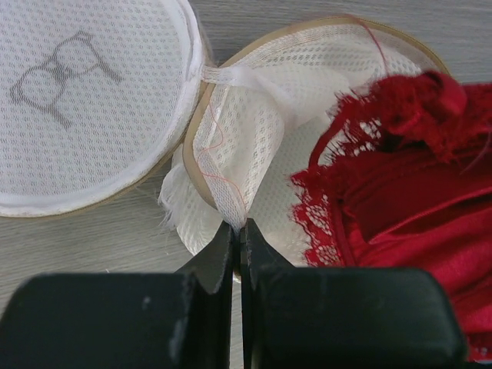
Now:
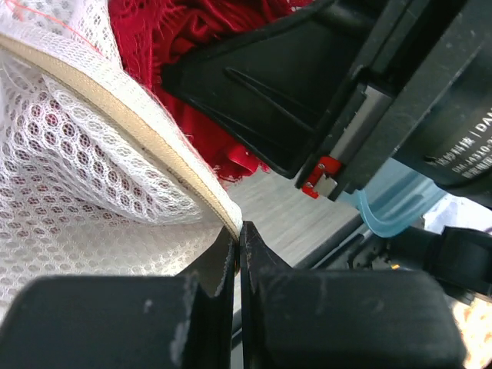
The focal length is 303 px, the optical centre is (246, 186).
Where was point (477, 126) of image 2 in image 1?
out of view
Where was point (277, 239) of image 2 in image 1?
hidden
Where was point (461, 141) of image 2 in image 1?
out of view
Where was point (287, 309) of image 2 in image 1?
on the gripper
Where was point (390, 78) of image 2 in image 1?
out of view
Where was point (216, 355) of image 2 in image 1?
on the gripper
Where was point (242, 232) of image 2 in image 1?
on the gripper
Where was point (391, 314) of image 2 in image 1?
on the gripper
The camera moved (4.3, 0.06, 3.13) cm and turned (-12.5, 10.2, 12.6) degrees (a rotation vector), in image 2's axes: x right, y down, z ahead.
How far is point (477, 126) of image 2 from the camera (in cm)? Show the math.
Match in image 1: out of view, so can't triangulate
Depth ≈ 9.5 cm
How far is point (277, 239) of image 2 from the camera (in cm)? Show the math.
Match in image 1: hidden, so can't triangulate
Depth ≈ 32.5 cm
